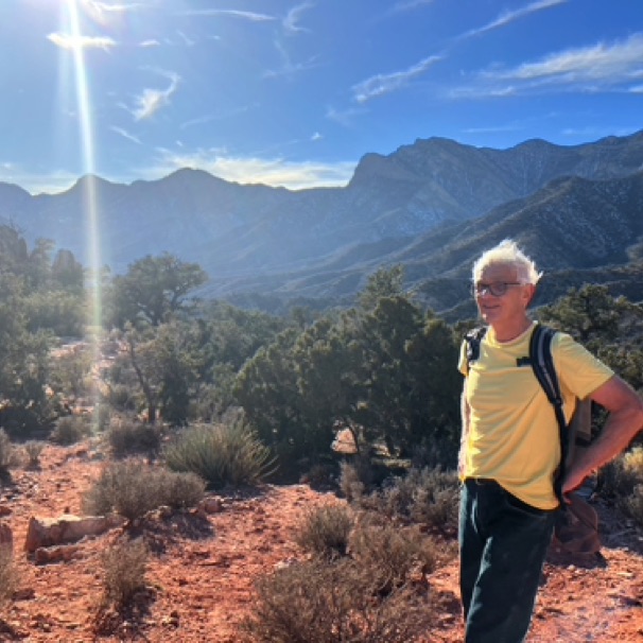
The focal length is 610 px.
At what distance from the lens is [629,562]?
15.3 ft

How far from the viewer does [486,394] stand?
2.56 metres

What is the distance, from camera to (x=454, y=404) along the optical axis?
26.9 ft

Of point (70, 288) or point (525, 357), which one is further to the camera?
point (70, 288)

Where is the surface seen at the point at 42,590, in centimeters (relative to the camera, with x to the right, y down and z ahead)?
(-189, 183, 416)

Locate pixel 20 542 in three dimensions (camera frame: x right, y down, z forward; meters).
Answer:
(-2.61, 1.92, 5.32)

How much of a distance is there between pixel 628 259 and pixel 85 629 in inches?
2396

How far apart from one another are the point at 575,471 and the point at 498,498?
0.32 meters

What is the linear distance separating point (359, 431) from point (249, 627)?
6.23 m

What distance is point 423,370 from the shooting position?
8.55m

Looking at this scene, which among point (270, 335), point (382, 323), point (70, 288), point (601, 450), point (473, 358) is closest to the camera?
point (601, 450)

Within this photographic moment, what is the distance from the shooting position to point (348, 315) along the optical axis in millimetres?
11148

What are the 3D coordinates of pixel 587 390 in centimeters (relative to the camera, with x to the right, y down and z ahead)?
(97, 25, 223)

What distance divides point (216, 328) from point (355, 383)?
42.2ft

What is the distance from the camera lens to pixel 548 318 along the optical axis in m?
10.5

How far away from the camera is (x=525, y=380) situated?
240cm

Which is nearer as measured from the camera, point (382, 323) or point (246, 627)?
point (246, 627)

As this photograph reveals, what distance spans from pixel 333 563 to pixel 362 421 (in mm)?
4917

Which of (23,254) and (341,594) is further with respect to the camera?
(23,254)

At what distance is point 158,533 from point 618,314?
8272mm

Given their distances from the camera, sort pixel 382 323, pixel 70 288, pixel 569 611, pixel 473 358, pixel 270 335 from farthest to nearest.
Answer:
pixel 70 288
pixel 270 335
pixel 382 323
pixel 569 611
pixel 473 358

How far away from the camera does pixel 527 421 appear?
238 centimetres

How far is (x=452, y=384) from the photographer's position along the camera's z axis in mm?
8242
